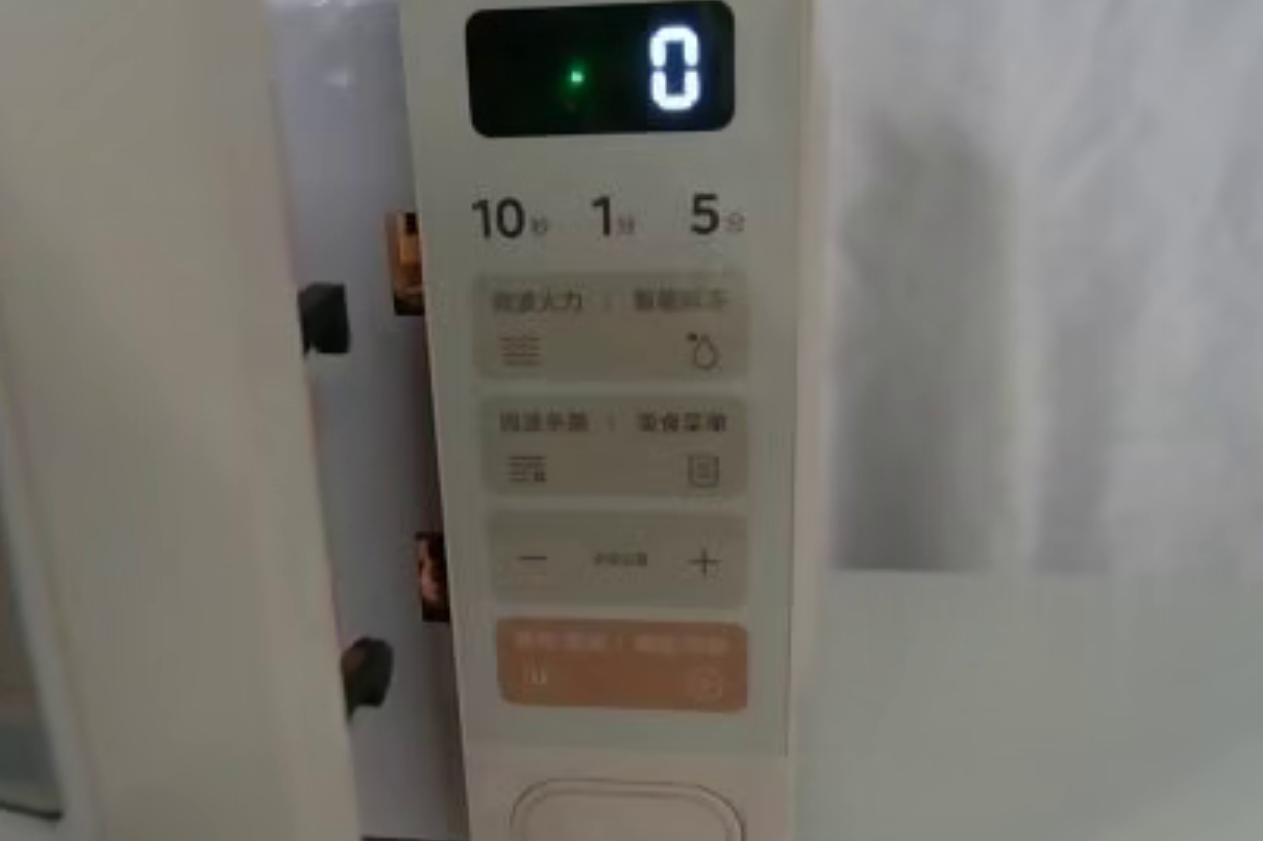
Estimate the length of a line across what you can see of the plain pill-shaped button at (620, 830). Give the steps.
Actual size ≈ 5.8 cm
Edges: (510, 825), (742, 836)
Apparent size = √((742 - 510)² + (836 - 825)²) = 232 px
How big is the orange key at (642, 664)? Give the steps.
Actual size ≈ 5.8 cm
Edges: (497, 661), (744, 667)
Apparent size = √((744 - 497)² + (667 - 661)²) = 247 px
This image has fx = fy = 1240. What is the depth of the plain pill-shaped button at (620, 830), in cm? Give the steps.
Distance from the camera = focal length × actual size / apparent size = 1240 × 5.8 / 232 = 31.0 cm
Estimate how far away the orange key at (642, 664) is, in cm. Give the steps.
Distance from the camera = focal length × actual size / apparent size = 1240 × 5.8 / 247 = 29.1 cm
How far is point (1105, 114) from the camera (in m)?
0.57
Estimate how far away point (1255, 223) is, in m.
0.57
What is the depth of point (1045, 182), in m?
0.58
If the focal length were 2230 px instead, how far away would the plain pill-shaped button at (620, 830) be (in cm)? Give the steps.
Distance from the camera = focal length × actual size / apparent size = 2230 × 5.8 / 232 = 55.8 cm
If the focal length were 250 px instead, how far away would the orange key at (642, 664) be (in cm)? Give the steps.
Distance from the camera = focal length × actual size / apparent size = 250 × 5.8 / 247 = 5.9 cm
